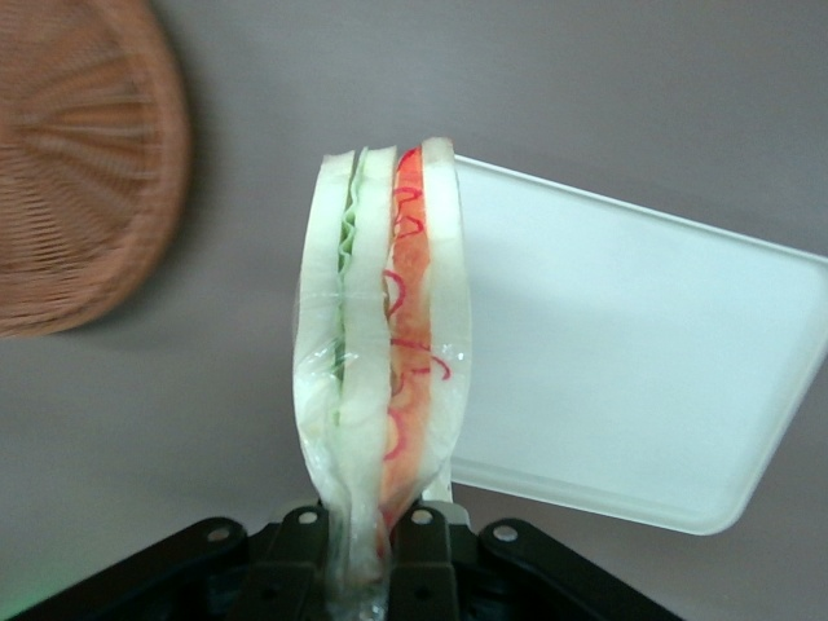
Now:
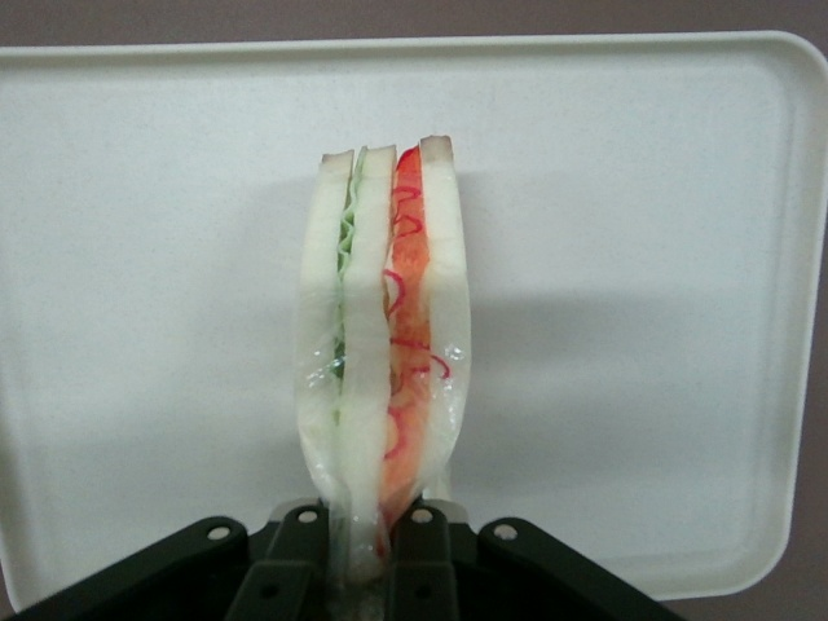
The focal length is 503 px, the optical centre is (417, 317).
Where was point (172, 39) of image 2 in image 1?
[539, 170]
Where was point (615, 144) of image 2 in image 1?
[735, 290]
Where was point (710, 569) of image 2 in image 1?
[693, 523]
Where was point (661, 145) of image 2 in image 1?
[758, 298]
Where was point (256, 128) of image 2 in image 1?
[561, 226]
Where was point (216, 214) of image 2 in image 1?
[523, 262]
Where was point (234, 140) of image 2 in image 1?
[548, 228]
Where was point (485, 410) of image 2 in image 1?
[614, 403]
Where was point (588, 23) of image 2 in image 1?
[746, 227]
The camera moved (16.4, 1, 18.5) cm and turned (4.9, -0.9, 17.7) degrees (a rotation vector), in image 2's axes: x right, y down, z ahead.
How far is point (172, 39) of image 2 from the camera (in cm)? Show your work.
Same point in image 1: (539, 170)
Lens distortion: small
With the camera's turn undone = (539, 170) rotated by (-4.9, 0.9, -17.7) degrees = (501, 184)
Parallax in x = 501 − 172 = 329 px
Pixels from centre = 501 − 417 = 84 px
Depth = (focal length × move right − pixels from centre × move ahead) ÷ parallax = (503 × 16.4 − 84 × 18.5) ÷ 329 = (8249.2 − 1554) ÷ 329 = 6695.2 ÷ 329 = 20.4 cm
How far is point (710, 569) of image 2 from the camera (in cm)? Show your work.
Same point in image 1: (693, 523)
Lens distortion: small
With the camera's turn undone = (693, 523) rotated by (-4.9, 0.9, -17.7) degrees = (771, 476)
Parallax in y = 476 − 569 = -93 px
Pixels from centre = 476 − 317 = 159 px
Depth = (focal length × move down − pixels from centre × move ahead) ÷ parallax = (503 × 1 − 159 × 18.5) ÷ (-93) = (503 − 2941.5) ÷ (-93) = -2438.5 ÷ (-93) = 26.2 cm
